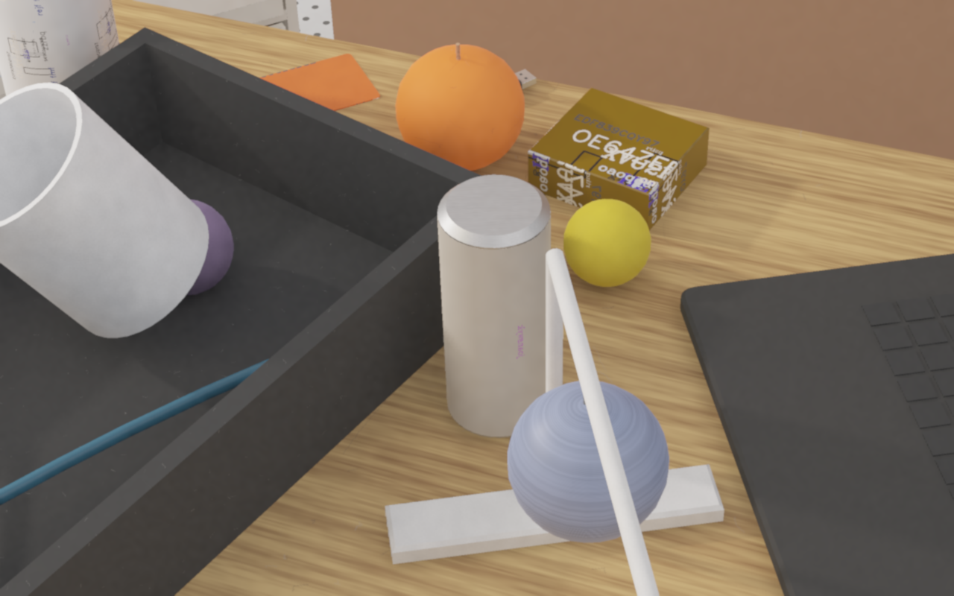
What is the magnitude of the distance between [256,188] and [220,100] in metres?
0.058

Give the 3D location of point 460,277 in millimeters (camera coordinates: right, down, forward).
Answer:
(-8, -10, 863)

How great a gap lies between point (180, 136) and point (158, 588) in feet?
1.135

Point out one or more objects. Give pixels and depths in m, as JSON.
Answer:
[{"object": "box", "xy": [618, 155], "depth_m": 1.058}]

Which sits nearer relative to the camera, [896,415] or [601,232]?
[896,415]

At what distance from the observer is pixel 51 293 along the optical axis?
3.034 ft

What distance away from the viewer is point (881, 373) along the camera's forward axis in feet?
3.098

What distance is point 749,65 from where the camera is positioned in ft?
5.049

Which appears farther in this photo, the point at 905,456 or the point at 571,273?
the point at 571,273

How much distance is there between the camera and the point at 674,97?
5.210ft

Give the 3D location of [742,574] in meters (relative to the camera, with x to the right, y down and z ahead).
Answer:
(0.125, 0.130, 0.864)

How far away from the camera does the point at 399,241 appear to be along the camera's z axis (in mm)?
1030

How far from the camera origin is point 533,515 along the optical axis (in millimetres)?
749

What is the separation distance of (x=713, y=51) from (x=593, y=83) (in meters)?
0.118

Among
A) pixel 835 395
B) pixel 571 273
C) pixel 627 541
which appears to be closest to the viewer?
pixel 627 541

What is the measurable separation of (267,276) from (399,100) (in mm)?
133

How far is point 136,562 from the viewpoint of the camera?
32.54 inches

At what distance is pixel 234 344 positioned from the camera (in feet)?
3.235
